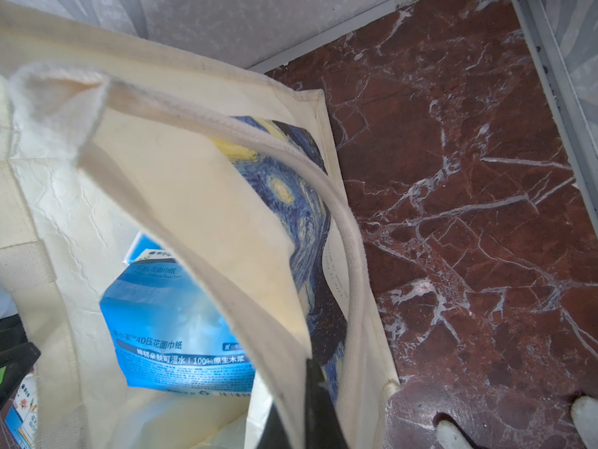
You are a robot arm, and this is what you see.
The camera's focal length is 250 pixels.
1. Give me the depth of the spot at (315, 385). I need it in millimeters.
77 millimeters
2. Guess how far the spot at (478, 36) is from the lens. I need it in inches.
12.1 inches
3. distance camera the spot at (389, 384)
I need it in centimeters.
30.8 centimeters
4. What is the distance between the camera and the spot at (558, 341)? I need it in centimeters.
26.6 centimeters
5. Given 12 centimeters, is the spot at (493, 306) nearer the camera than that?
no
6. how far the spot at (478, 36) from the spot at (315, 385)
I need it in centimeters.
40.9 centimeters
